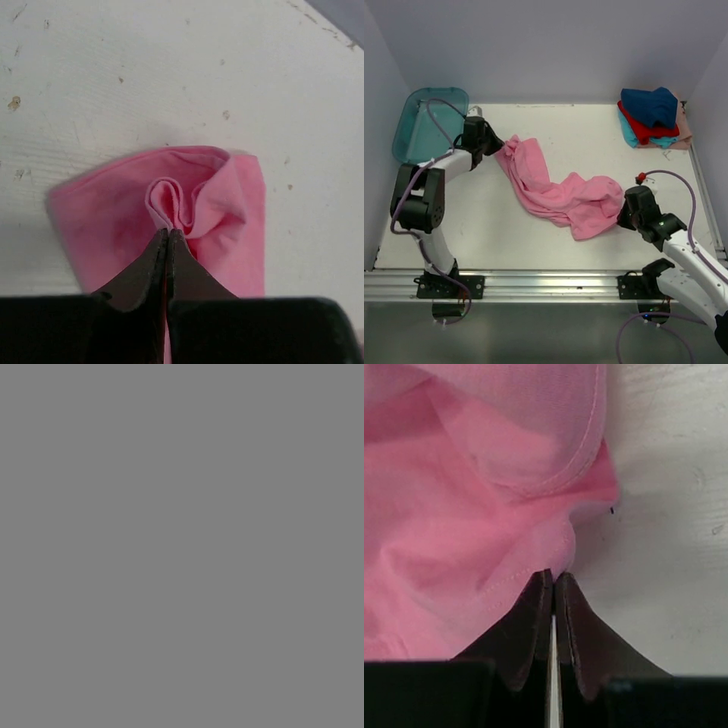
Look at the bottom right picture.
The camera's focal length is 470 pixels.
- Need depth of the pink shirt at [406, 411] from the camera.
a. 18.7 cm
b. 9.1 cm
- a.
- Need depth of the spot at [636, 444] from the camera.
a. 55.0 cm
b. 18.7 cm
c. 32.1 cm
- b.
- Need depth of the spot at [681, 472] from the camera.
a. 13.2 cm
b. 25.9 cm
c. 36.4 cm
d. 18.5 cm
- d.
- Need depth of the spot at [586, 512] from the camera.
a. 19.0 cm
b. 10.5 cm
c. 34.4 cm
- a.
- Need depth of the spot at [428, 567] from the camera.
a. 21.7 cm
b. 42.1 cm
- a.
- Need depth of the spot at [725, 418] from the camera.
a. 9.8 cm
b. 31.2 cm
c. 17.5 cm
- c.
